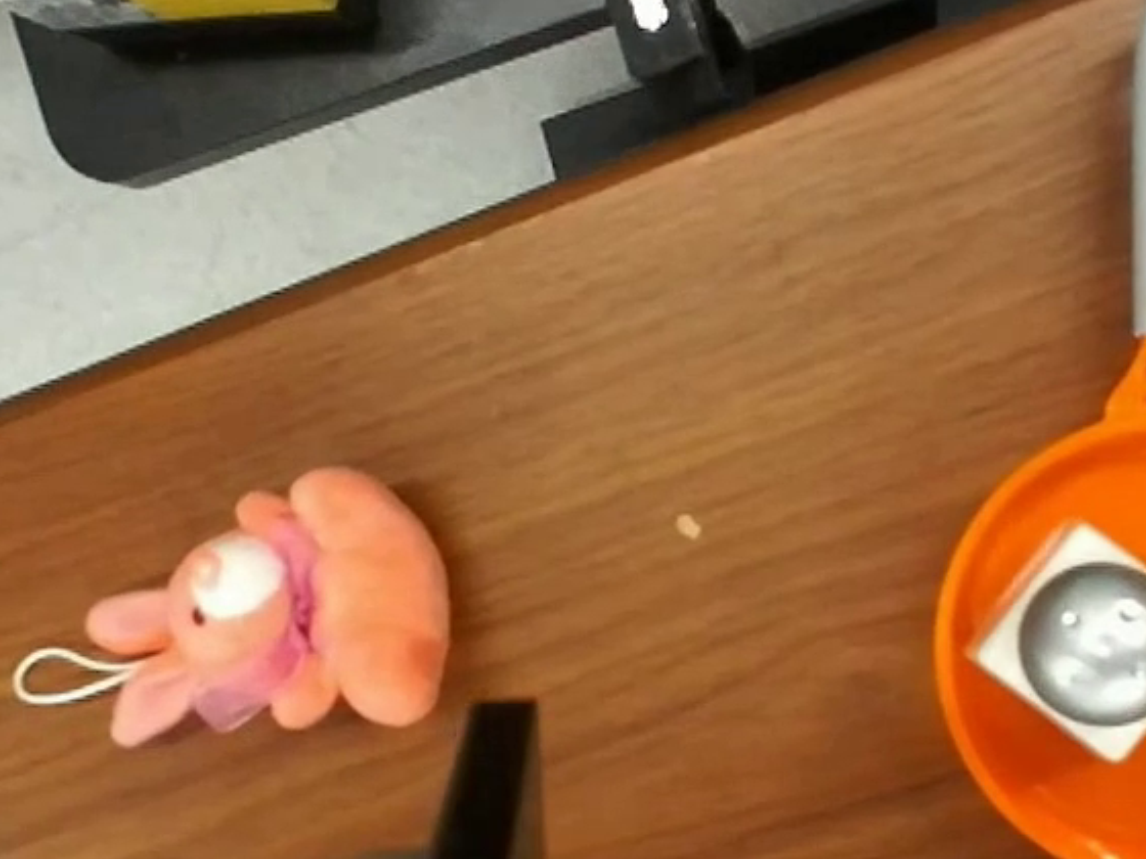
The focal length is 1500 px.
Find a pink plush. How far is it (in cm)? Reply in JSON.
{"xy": [299, 612], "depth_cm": 30.8}
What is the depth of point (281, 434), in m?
0.33
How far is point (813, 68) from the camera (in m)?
0.88
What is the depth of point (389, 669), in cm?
29.8
